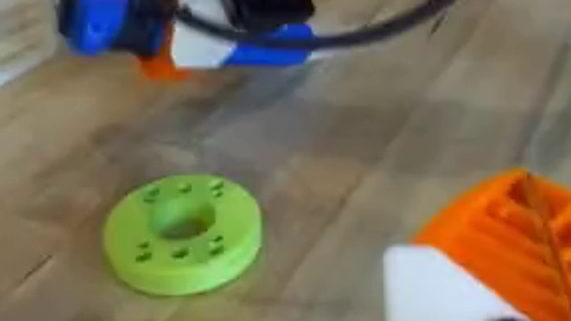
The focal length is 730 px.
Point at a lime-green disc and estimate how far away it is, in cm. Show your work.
Position in the image: (184, 222)
Endpoints: (104, 235), (260, 235)
Apparent size = 260 - 104 = 156 px
Real size ~ 8.7 cm
Depth = focal length * real size / apparent size = 730 * 8.7 / 156 = 40.7 cm
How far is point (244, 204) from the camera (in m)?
0.426
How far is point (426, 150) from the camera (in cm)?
50.4
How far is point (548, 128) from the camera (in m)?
0.525
